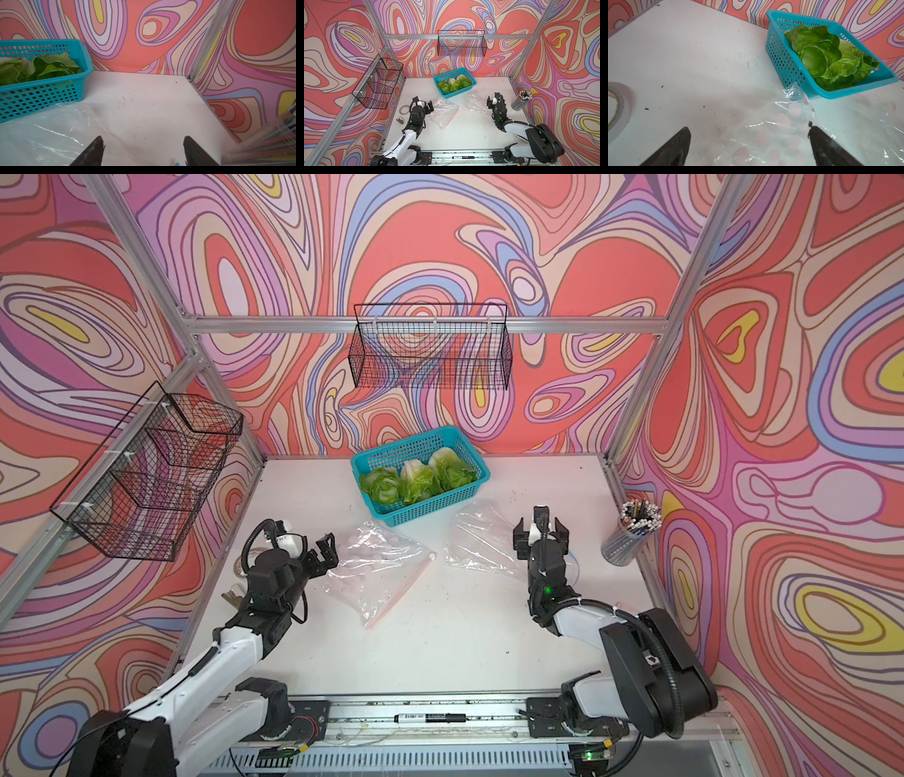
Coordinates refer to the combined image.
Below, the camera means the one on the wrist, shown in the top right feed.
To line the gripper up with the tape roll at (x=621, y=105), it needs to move 18.7 centimeters left.
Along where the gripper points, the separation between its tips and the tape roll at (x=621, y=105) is 7.2 centimeters.
